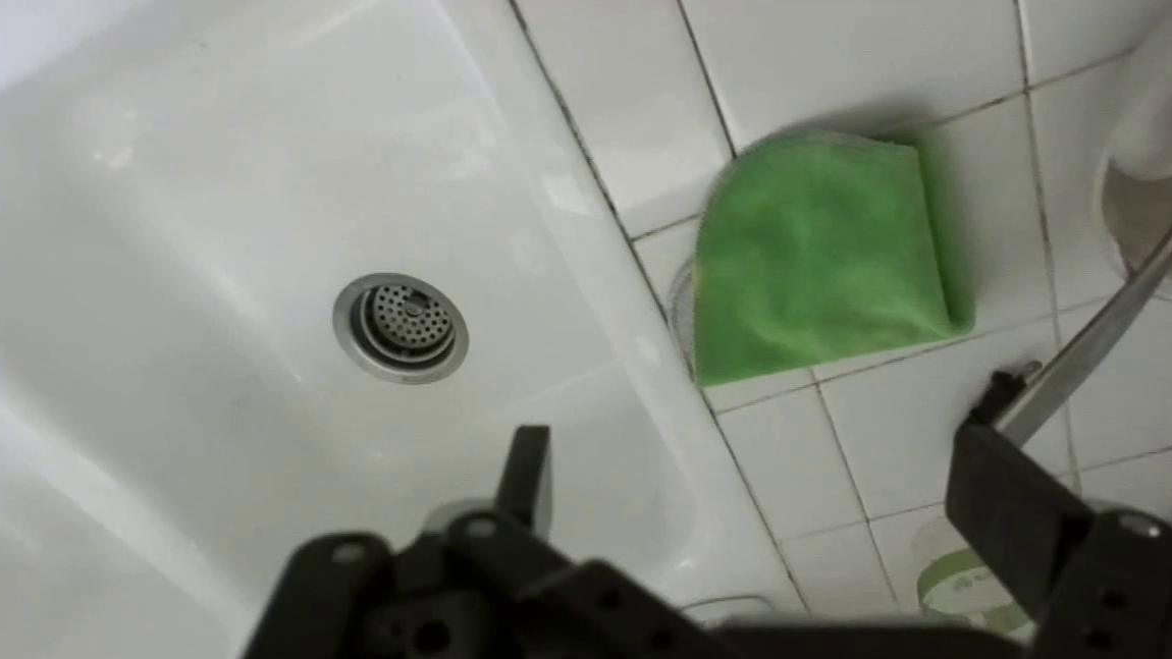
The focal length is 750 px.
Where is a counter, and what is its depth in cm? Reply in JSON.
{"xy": [621, 113], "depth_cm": 30.2}
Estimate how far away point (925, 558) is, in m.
0.440
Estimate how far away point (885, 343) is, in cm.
33.1
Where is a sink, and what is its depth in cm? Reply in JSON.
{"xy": [571, 203], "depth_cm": 32.5}
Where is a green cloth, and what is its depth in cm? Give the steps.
Location: (826, 260)
Opposite edges: (681, 272), (942, 219)
Size in the image = sqrt((942 - 681)^2 + (272 - 219)^2) = 266 px
Physical size ≈ 11.0 cm
Depth = focal length * physical size / size in the image = 750 * 11.0 / 266 = 31.0 cm
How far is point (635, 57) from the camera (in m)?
0.289
